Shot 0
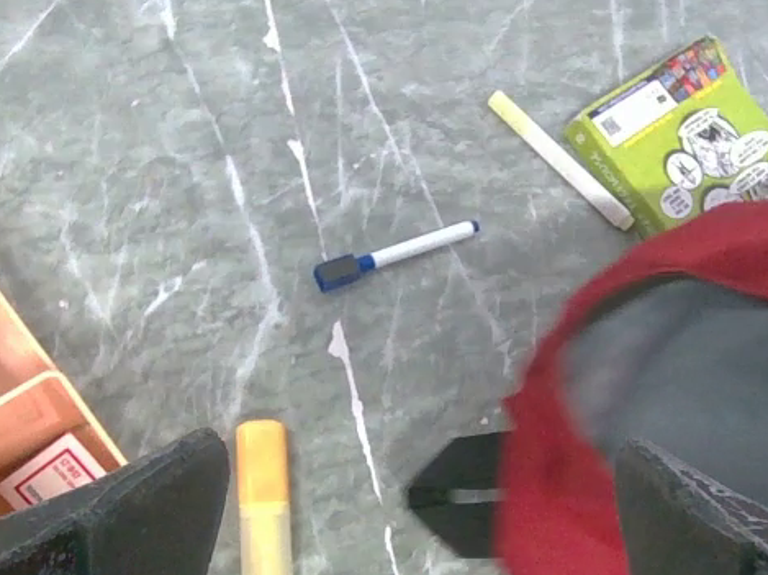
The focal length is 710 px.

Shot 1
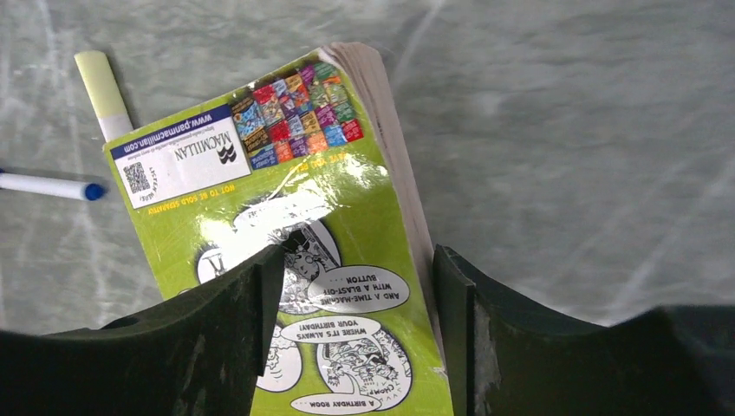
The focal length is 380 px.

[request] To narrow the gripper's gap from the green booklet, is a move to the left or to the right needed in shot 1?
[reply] left
